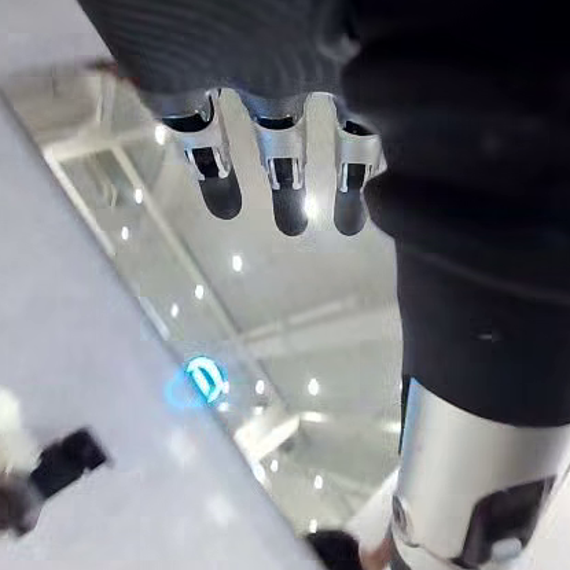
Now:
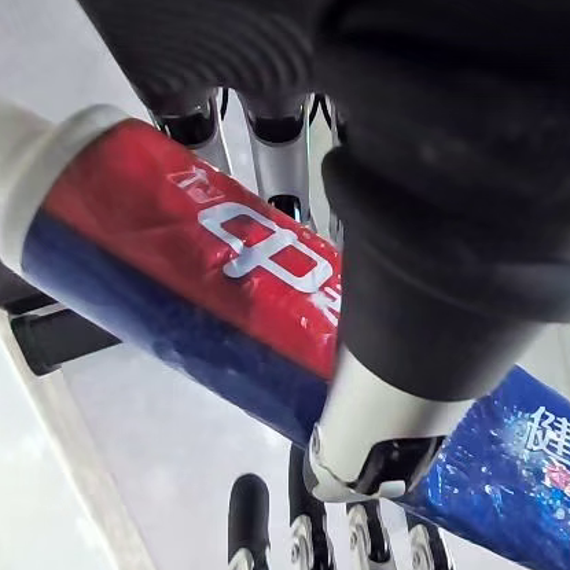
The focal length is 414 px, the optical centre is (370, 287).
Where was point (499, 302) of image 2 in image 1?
on the gripper
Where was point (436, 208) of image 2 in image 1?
on the gripper
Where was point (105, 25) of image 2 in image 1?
on the gripper
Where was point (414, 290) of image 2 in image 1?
on the gripper
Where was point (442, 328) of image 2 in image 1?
on the gripper
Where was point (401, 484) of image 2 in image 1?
on the gripper
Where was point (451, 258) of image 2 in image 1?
on the gripper
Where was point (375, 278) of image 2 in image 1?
on the gripper
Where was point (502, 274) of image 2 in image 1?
on the gripper
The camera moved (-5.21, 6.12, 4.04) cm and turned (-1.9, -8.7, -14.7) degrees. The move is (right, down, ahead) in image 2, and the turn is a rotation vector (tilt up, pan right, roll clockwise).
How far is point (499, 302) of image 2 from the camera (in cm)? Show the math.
Same point in image 1: it moves with the camera, so can't triangulate
Depth by eye ≈ 5.7 cm
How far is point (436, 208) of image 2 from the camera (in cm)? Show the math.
Same point in image 1: it moves with the camera, so can't triangulate
Depth by eye ≈ 5.1 cm
